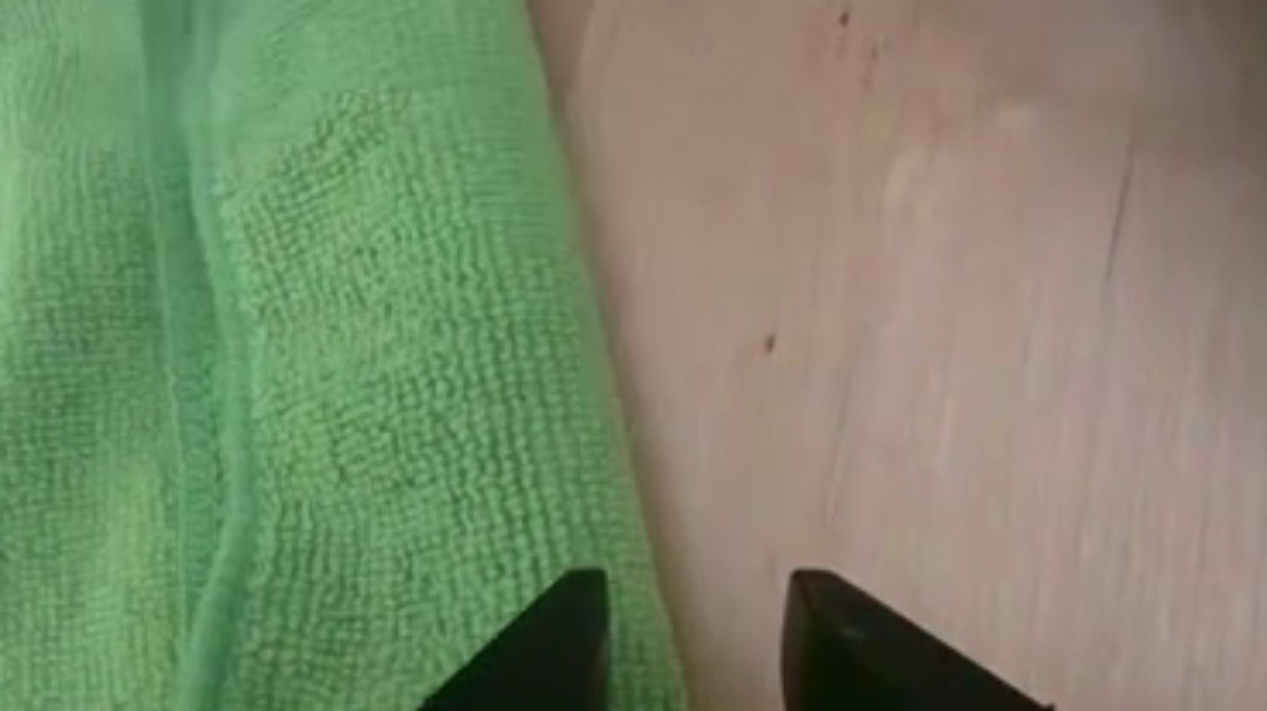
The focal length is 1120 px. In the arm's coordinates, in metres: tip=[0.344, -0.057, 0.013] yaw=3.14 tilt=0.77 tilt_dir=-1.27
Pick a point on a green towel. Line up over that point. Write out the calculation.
Green towel: pixel (49, 420)
Going straight down, the gripper lands at: (724, 672)
Error right in the picture ~ -0.095 m
Error up in the picture ~ 0.040 m
Picture right, in the arm's axes = (cos(yaw), sin(yaw)) = (cos(3.14), sin(3.14)) = (-1.000, 0.002)
Picture up, in the arm's axes = (-sin(yaw), cos(yaw)) = (-0.002, -1.000)
Move = error right * picture right + error up * picture up = -0.095 * (-1.000, 0.002) + 0.040 * (-0.002, -1.000) = (0.095, -0.040) m
Target = tip + move = (0.344, -0.057) + (0.095, -0.040) = (0.439, -0.097) m
Distance to move = sqrt(0.095**2 + (-0.040)**2) = 0.103 m
Lined up already (within 0.02 m)? 0.103 >= 0.02, so no
